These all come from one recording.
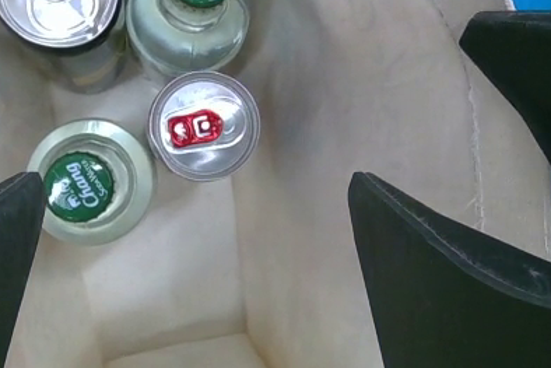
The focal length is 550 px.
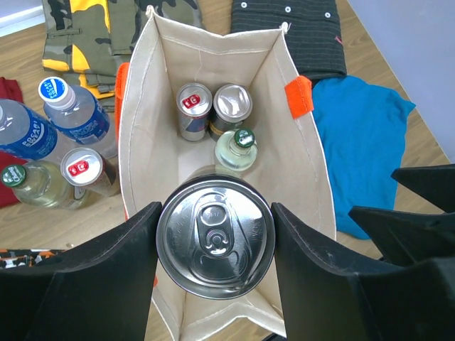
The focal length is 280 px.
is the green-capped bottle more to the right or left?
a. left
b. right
a
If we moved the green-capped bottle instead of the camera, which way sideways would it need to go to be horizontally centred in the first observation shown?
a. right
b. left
a
